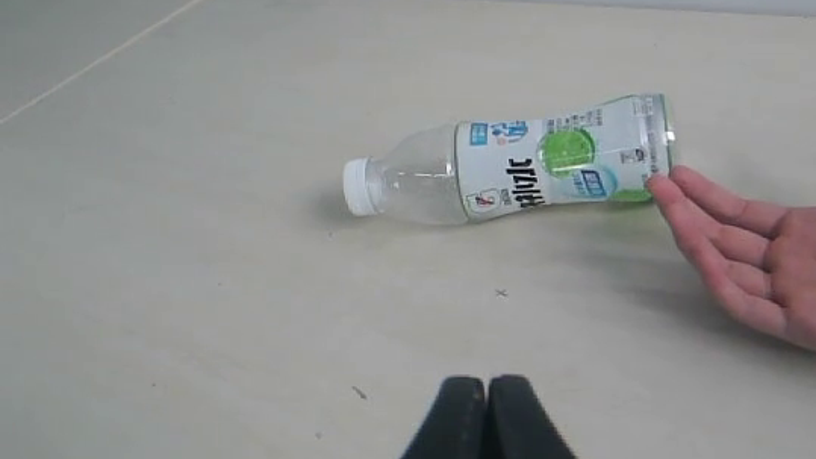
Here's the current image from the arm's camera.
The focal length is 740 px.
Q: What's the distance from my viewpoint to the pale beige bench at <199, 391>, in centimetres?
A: 46.3 cm
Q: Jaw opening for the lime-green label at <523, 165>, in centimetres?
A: 5.8 cm
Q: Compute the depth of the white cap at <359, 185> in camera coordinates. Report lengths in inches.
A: 20.5 in
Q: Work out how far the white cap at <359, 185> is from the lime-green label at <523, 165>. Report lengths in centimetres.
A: 11.9 cm
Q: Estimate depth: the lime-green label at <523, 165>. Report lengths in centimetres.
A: 48.1 cm
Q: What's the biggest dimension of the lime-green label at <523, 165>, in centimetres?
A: 13.4 cm
